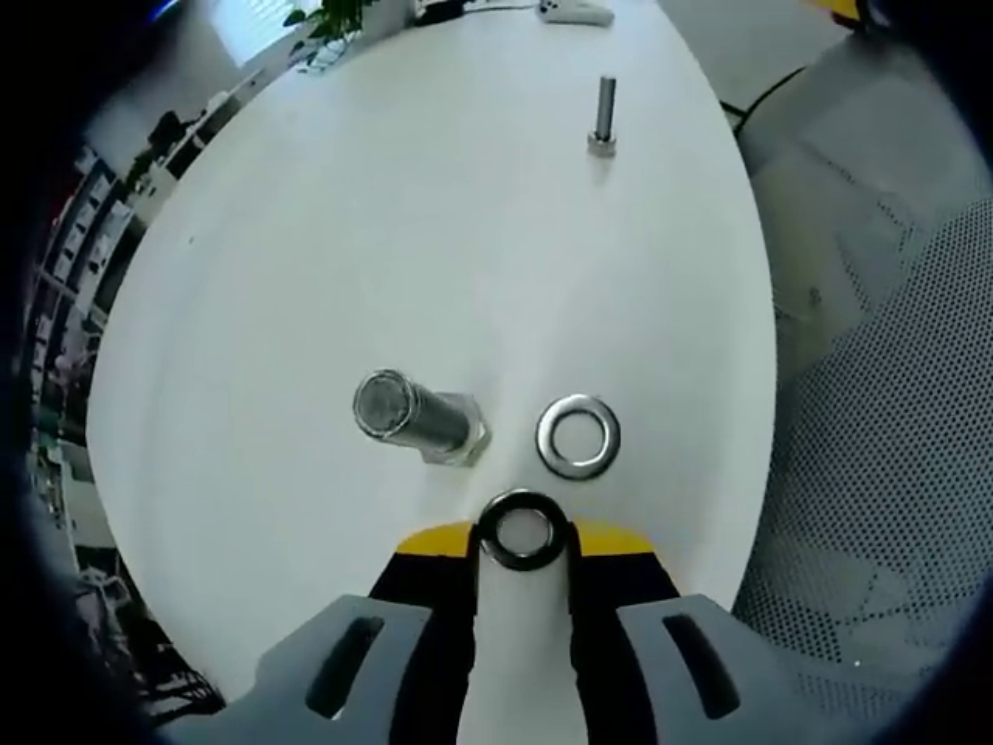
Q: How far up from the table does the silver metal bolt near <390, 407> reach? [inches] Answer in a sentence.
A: It's 2.7 inches tall.
